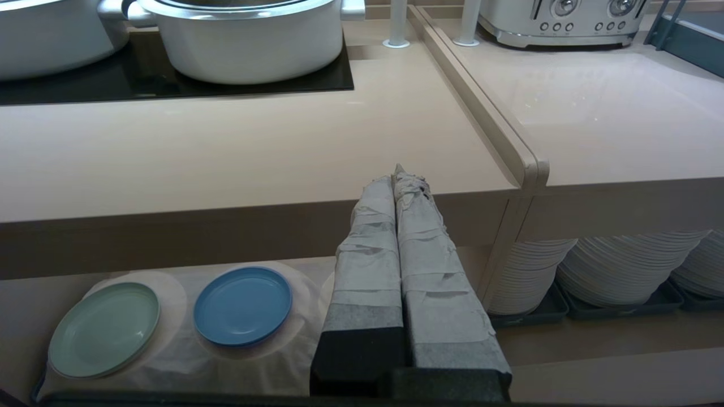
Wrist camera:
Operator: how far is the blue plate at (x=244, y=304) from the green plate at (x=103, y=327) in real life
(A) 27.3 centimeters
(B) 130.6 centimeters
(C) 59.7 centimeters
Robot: A
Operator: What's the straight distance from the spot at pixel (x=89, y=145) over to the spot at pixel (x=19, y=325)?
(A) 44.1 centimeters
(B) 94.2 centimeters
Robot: A
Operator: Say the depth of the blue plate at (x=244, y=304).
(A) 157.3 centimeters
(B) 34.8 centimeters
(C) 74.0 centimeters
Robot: C
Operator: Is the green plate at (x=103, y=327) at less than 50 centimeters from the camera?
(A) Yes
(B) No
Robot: B
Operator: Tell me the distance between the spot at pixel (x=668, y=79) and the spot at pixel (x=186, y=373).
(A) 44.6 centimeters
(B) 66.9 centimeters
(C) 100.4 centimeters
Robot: C
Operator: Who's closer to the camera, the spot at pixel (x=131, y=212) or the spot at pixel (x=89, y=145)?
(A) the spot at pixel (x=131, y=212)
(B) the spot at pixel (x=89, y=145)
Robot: A
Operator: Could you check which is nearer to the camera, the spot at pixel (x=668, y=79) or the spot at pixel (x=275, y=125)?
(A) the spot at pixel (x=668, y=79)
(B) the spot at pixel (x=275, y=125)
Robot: B
